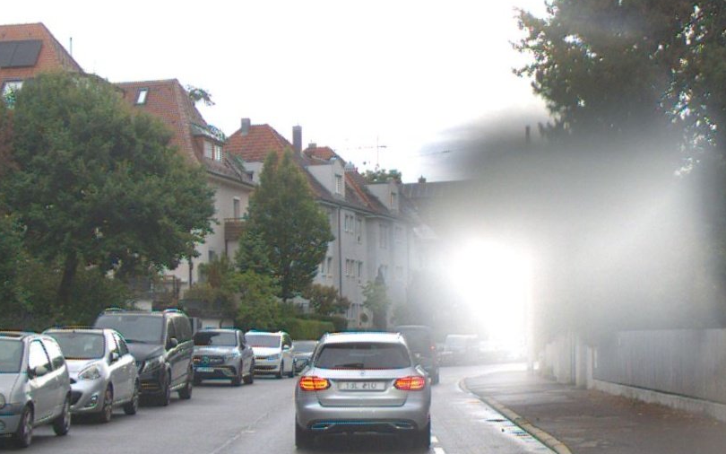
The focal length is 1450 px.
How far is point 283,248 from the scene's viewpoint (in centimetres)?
7832

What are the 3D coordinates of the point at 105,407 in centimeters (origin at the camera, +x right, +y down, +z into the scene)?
(-431, 288, 2419)

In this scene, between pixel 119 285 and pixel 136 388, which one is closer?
pixel 136 388

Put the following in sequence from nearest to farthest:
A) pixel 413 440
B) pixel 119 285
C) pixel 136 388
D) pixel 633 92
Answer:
pixel 413 440 < pixel 633 92 < pixel 136 388 < pixel 119 285

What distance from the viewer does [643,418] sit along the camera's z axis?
2238 cm

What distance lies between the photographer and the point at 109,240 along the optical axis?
43.3 meters

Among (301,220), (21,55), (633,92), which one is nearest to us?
(633,92)

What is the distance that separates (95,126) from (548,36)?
19510 mm

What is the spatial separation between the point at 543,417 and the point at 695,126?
5.76m

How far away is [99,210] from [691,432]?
2622 centimetres

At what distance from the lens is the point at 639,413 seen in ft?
77.1

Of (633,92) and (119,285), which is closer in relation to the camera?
(633,92)

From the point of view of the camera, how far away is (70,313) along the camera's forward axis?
144ft

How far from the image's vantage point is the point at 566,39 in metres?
27.8

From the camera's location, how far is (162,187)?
44.1 meters

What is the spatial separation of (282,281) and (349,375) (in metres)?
61.4

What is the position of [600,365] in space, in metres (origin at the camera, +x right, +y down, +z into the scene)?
(5.22, 2.90, 31.57)

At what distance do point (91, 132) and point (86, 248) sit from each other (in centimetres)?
336

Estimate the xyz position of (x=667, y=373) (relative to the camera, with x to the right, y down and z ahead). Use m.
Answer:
(5.20, 2.38, 24.51)

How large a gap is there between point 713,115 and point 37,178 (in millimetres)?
23620

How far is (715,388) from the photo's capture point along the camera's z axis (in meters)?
20.8

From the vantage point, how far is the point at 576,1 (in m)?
28.1
